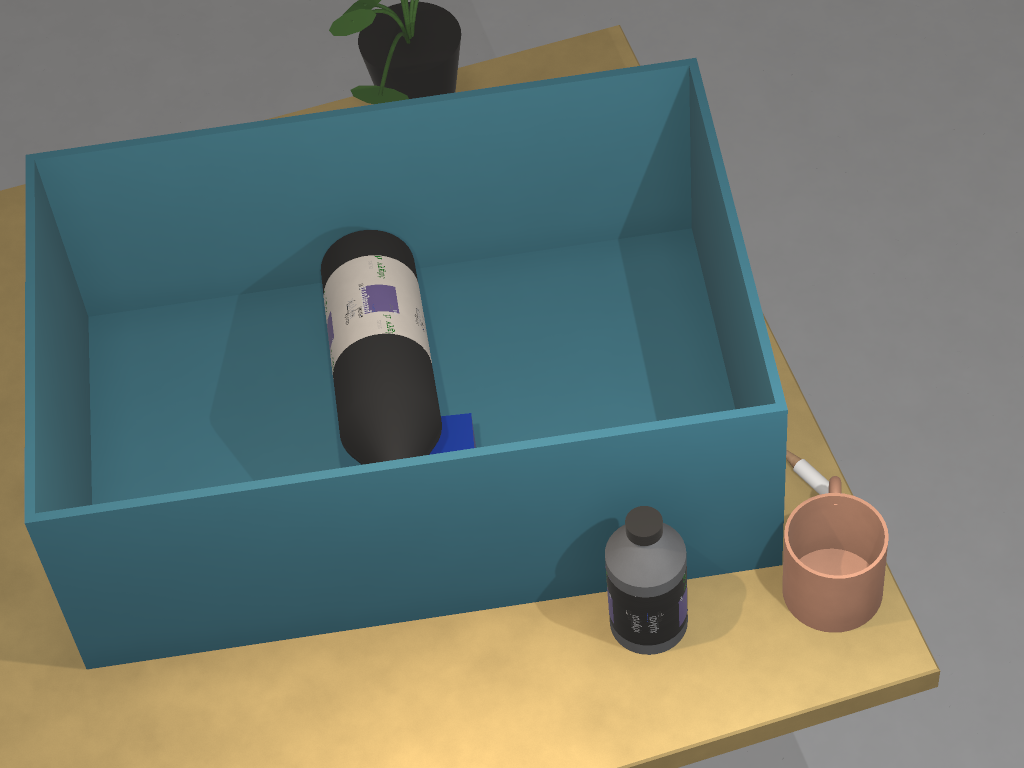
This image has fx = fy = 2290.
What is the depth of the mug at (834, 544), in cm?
190.1
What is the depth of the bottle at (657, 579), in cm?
185.5
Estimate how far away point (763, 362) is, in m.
1.830
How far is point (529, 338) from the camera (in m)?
2.133
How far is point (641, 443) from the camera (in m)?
1.799
